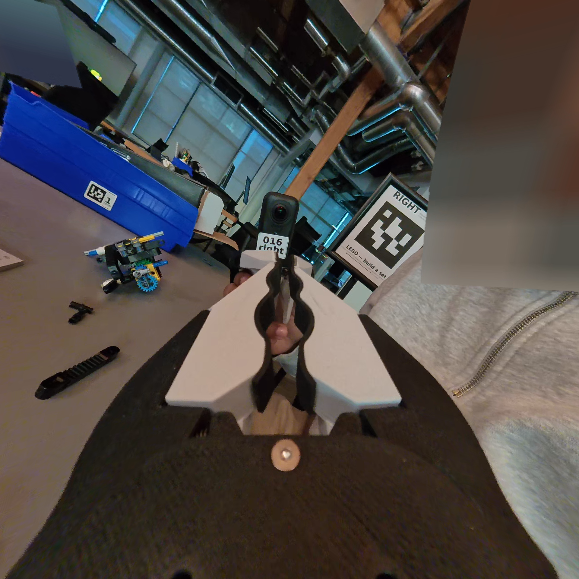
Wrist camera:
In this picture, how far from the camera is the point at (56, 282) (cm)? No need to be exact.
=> 22 centimeters
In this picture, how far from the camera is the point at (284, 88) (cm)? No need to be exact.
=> 391 centimeters
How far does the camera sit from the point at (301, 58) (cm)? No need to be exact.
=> 348 centimeters
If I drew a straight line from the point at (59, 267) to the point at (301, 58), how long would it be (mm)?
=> 4648 millimeters
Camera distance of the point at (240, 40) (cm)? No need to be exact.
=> 359 centimeters
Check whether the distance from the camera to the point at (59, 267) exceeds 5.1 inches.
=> yes
